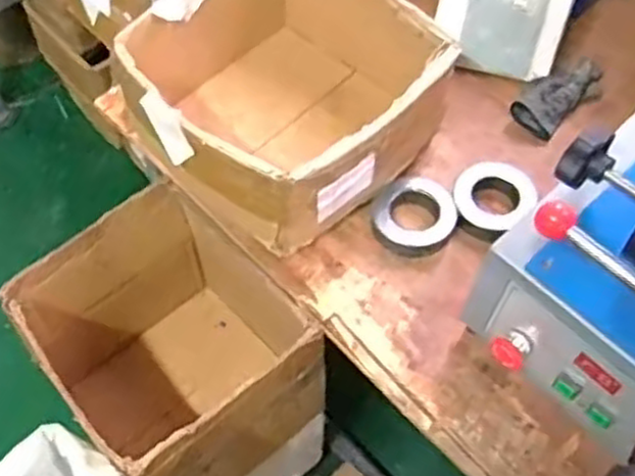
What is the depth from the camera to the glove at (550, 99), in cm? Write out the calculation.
Opposite edges: (521, 128), (594, 62)
True size across the line of sight ≈ 13.9 cm
Size in pixels = √((594 - 521)² + (128 - 62)²) = 98 px
Focal length ≈ 750 px
Depth = focal length × true size / size in pixels = 750 × 13.9 / 98 = 106.4 cm
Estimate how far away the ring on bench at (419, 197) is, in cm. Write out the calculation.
Opposite edges: (370, 217), (458, 217)
True size across the line of sight ≈ 11.3 cm
Size in pixels = 458 - 370 = 88 px
Depth = focal length × true size / size in pixels = 750 × 11.3 / 88 = 96.3 cm
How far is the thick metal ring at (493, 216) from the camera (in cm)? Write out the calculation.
Opposite edges: (452, 197), (538, 197)
True size across the line of sight ≈ 11.2 cm
Size in pixels = 538 - 452 = 86 px
Depth = focal length × true size / size in pixels = 750 × 11.2 / 86 = 97.7 cm
